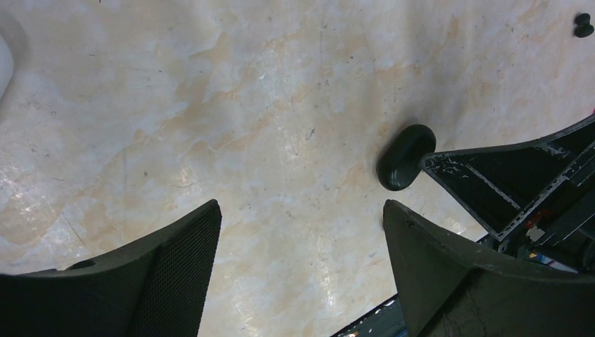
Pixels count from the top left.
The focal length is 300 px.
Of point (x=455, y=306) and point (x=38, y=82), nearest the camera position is point (x=455, y=306).
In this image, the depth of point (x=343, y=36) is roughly 8.9 inches.
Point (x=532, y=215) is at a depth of 7.7 inches.
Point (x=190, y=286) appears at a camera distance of 4.3 inches.
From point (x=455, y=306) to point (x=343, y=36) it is 7.9 inches.
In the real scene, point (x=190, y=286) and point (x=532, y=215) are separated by 8.2 inches, point to point.
